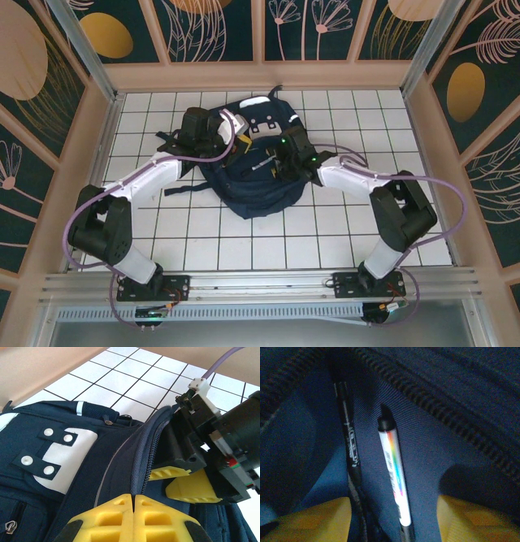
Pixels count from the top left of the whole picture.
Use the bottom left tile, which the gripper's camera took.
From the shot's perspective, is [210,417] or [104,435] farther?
[104,435]

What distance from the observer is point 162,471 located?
15.1cm

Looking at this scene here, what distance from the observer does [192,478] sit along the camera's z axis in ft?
0.64

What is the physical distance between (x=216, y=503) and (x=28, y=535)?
0.695 ft

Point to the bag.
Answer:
[121,469]

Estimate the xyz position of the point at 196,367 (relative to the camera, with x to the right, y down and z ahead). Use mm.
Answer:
(242, -279, 569)

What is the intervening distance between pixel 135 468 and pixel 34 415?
0.860 ft

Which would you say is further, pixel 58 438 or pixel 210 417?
pixel 58 438

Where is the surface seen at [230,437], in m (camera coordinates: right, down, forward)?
(0.073, -0.006, 0.116)

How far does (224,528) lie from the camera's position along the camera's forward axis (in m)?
0.20

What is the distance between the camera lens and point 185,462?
12.8cm

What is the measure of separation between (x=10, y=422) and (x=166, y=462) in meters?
0.28

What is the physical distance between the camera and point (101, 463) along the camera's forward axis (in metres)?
0.23

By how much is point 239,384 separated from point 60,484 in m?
0.60

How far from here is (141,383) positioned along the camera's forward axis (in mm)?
489

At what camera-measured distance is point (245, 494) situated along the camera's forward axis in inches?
5.96

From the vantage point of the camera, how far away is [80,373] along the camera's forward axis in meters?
0.50

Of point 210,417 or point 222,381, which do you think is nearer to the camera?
point 210,417
